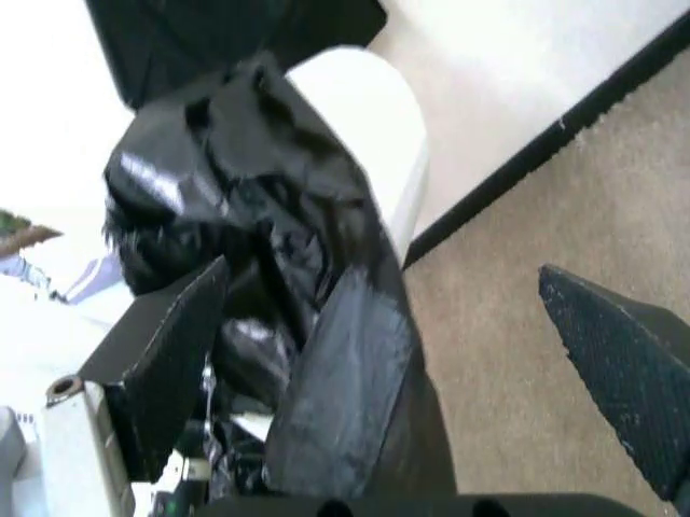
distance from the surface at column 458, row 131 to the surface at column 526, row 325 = 11.5 in.
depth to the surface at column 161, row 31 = 17.7 in.
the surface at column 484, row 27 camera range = 20.2 in.
